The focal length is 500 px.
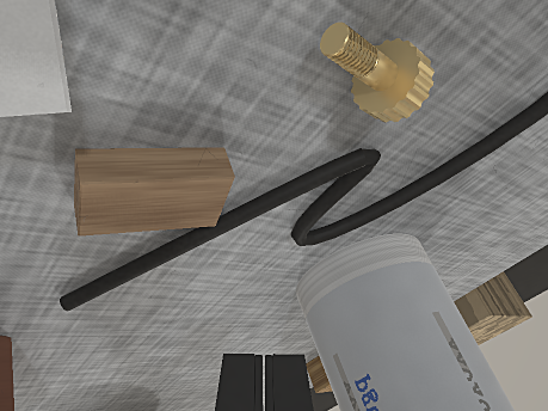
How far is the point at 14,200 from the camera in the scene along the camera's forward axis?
13.3cm

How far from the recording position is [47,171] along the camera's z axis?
5.06 inches

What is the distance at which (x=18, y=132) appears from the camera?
116 millimetres

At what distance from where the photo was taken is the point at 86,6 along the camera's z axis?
9.8 centimetres

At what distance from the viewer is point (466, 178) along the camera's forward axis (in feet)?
0.674

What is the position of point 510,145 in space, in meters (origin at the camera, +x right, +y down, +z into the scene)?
(0.089, -0.022, 0.195)

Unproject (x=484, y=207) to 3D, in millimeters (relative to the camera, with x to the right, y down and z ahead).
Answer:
(95, 1, 233)

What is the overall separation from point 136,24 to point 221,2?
0.018 m

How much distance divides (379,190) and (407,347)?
0.062 m

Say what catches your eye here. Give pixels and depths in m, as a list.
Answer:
- bolt [382,74]: 0.121 m
- bottle [429,403]: 0.183 m
- block [149,189]: 0.129 m

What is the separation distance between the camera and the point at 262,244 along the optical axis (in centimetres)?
19.6

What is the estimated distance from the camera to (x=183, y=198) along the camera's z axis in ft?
0.448

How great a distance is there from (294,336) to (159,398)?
3.94 inches

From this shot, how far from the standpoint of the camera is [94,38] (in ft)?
0.341
